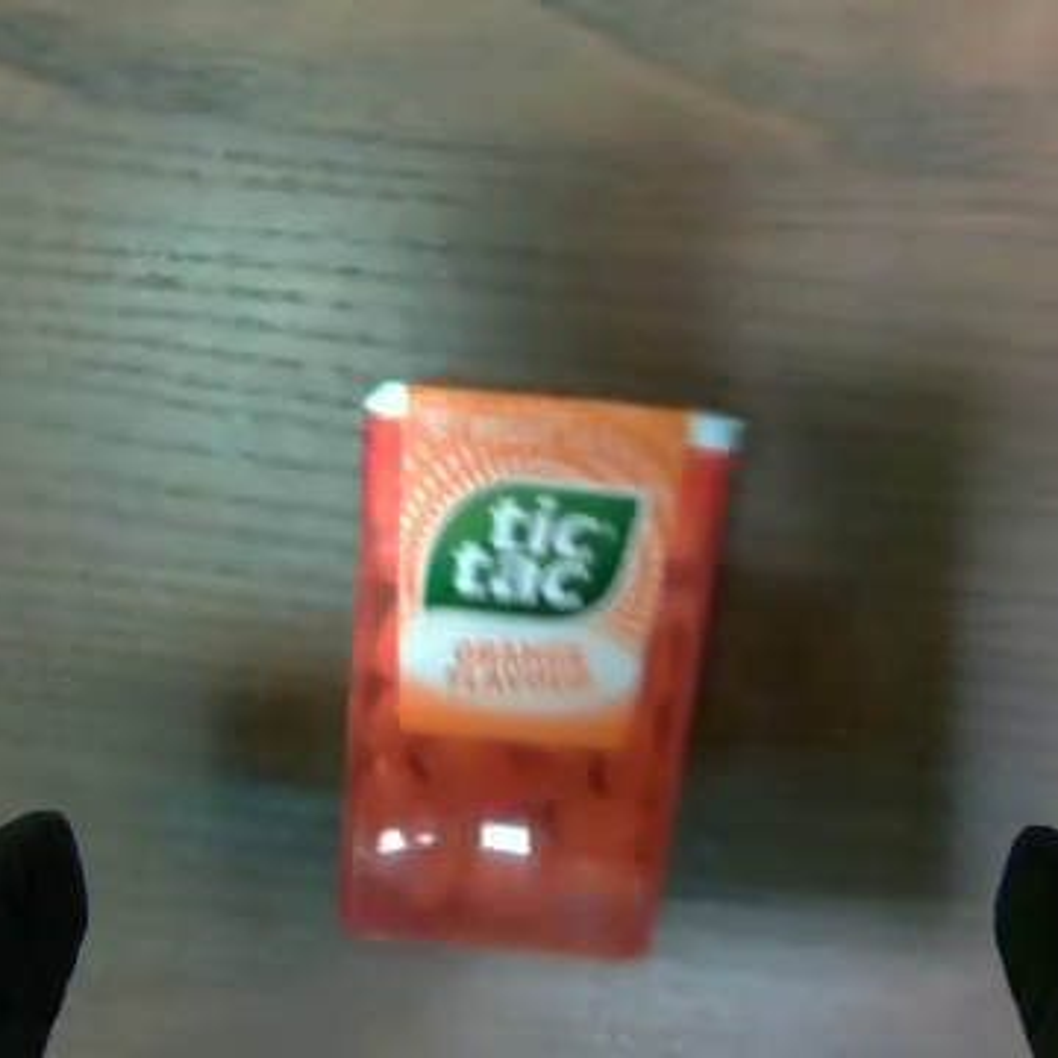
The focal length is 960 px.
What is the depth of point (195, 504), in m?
0.112
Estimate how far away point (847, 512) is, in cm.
11.1
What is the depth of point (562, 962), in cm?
12.1
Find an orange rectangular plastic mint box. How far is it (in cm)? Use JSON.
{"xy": [545, 498], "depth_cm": 9.9}
